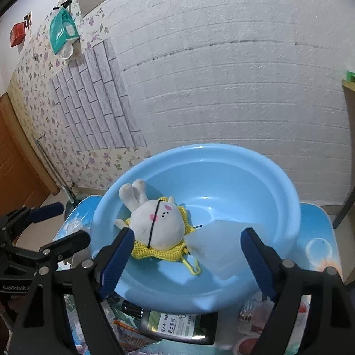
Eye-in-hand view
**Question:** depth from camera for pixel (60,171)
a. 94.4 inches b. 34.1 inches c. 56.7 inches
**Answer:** c. 56.7 inches

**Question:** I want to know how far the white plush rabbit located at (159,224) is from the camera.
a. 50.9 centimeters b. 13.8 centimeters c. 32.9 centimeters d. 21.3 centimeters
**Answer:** d. 21.3 centimeters

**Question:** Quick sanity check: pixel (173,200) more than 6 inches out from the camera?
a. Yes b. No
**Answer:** a. Yes

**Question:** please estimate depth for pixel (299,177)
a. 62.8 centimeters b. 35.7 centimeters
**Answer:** a. 62.8 centimeters

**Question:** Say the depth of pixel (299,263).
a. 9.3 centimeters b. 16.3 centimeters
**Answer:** b. 16.3 centimeters

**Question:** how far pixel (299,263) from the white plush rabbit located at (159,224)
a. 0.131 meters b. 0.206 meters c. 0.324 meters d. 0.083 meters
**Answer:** b. 0.206 meters

